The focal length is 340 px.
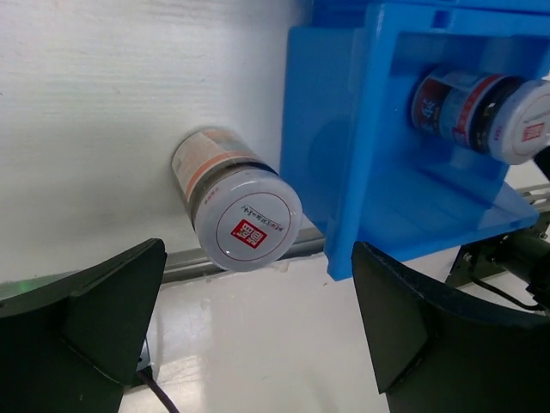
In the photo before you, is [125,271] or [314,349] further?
[314,349]

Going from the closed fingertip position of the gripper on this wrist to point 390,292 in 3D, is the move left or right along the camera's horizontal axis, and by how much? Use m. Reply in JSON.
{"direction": "right", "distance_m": 0.042}

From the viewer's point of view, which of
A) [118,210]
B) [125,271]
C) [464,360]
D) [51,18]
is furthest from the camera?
[118,210]

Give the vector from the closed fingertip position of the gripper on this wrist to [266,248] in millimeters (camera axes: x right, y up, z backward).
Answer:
(4, -5, -46)

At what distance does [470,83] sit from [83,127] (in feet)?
0.923

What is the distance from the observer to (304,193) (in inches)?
9.75

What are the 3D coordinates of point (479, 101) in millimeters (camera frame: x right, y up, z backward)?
(155, 79, -246)

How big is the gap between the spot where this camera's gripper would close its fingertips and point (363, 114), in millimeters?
80

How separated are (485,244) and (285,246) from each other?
0.409 m

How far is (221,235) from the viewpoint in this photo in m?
0.179

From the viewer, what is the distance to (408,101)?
30.6cm

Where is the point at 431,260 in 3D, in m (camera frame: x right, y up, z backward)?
(0.219, -0.068, -0.449)

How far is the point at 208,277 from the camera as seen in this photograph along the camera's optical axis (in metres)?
0.312

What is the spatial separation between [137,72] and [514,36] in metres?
0.215

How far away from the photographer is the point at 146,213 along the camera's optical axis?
0.259 m

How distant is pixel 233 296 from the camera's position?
0.336 meters

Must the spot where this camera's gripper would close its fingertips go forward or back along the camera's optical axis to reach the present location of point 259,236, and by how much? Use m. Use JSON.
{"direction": "forward", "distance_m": 0.039}

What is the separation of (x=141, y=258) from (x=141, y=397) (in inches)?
11.96

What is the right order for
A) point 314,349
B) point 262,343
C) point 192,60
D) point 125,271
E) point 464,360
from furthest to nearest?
point 314,349
point 262,343
point 192,60
point 125,271
point 464,360

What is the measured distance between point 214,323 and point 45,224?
183 mm

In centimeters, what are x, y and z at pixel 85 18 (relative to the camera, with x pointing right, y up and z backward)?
(-10.3, 10.8, -18.8)

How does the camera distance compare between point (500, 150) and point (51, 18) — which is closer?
point (51, 18)

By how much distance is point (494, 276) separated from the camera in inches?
21.43

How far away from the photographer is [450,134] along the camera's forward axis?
275 mm

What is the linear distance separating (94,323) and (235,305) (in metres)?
0.260

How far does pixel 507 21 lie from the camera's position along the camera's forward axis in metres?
0.168

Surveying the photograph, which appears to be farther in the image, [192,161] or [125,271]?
[192,161]
